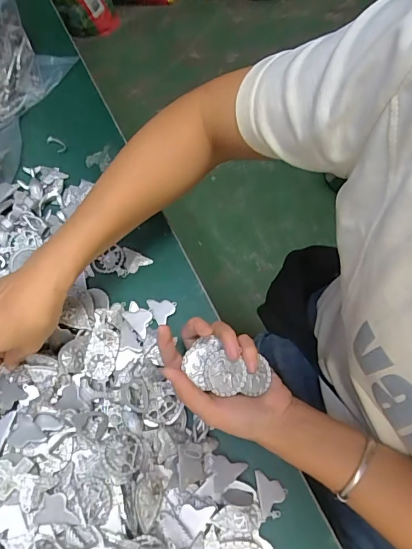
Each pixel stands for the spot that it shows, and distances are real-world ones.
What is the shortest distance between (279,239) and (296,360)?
0.78 m

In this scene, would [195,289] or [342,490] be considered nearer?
[342,490]

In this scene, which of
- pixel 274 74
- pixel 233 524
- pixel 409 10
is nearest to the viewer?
pixel 409 10

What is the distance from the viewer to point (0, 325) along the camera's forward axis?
30.8 cm

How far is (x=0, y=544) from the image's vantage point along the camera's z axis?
1.038ft

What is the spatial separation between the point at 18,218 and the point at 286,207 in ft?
3.02

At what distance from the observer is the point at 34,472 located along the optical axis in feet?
1.09

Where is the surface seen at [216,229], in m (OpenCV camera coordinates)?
(0.032, -0.136, 1.234)

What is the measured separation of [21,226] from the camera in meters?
0.44

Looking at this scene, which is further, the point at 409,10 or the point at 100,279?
the point at 100,279

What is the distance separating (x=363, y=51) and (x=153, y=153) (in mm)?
173

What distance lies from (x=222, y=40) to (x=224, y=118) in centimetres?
135.2

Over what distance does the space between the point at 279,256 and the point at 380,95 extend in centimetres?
100.1

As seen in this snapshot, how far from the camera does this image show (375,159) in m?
0.26

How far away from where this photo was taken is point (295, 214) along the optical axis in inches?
48.77

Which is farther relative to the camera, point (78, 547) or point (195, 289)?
point (195, 289)

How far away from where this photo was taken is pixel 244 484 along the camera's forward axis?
0.35 meters

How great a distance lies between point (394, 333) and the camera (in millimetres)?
260

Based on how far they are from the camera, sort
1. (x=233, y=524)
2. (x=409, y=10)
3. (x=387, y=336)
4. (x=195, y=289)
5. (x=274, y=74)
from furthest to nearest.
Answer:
(x=195, y=289)
(x=233, y=524)
(x=274, y=74)
(x=387, y=336)
(x=409, y=10)

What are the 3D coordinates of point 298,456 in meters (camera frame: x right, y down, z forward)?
(0.077, 0.151, 0.340)

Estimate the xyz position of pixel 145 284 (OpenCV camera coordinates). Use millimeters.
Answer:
(-63, 10, 425)

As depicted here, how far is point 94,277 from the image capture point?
0.43 m

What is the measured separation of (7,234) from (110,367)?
191 mm
